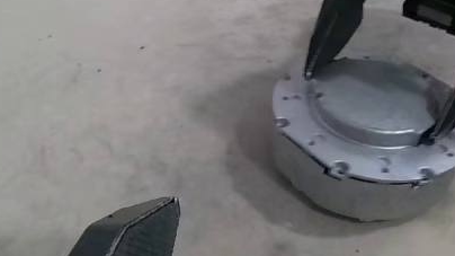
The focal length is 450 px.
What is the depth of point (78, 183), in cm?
20.2
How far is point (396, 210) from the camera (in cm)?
19.0
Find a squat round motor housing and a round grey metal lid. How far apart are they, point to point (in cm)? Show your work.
Squat round motor housing: at (349, 149), depth ~ 18.4 cm
Round grey metal lid: at (378, 104), depth ~ 19.6 cm
Gap in the image plane ~ 2.5 cm
Depth gap = 19.6 - 18.4 = 1.2 cm
Total distance = sqrt(gap in the image plane**2 + depth gap**2) = sqrt(2.5**2 + 1.2**2) = 2.8 cm
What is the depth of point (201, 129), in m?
0.232
